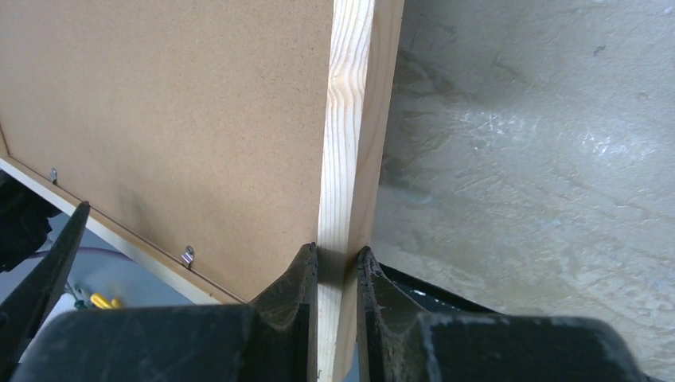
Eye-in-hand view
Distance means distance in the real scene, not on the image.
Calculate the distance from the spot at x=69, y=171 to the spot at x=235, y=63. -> about 0.223 meters
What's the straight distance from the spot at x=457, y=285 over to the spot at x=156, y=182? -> about 0.230 meters
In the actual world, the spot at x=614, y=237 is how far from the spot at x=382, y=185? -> about 0.145 meters
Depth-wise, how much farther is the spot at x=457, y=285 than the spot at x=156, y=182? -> about 0.053 meters
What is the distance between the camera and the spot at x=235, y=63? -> about 0.157 meters
